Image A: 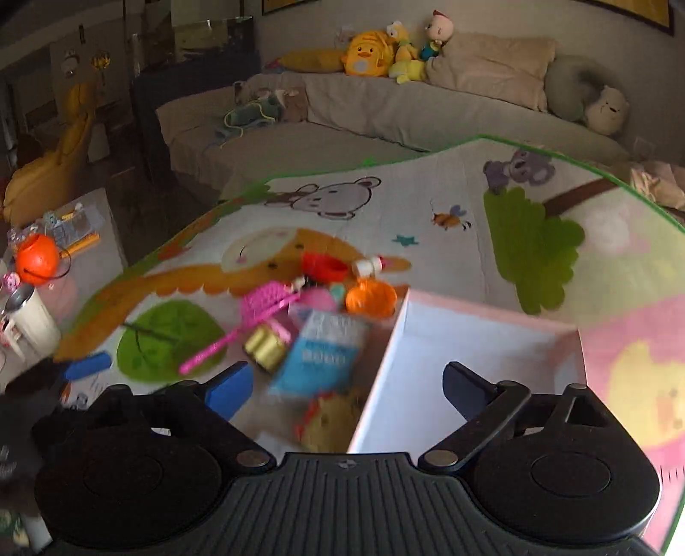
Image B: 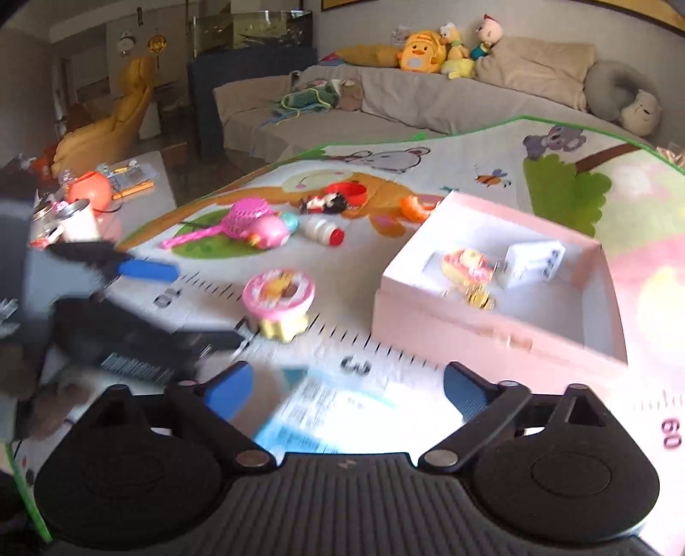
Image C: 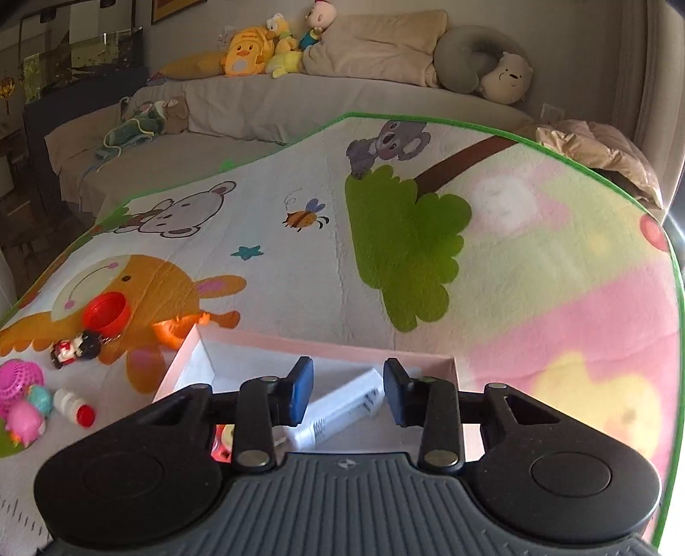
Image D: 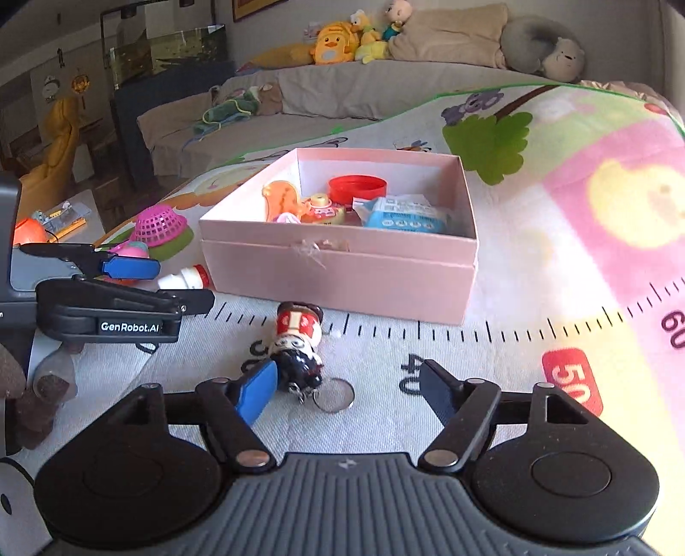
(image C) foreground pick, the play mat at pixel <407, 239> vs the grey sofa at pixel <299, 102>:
the play mat
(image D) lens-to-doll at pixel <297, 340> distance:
17 centimetres
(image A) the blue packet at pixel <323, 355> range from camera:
29 centimetres
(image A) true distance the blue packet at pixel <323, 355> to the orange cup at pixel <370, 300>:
11 centimetres
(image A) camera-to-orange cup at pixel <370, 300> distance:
38 centimetres
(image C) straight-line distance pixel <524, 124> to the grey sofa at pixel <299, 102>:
74 centimetres
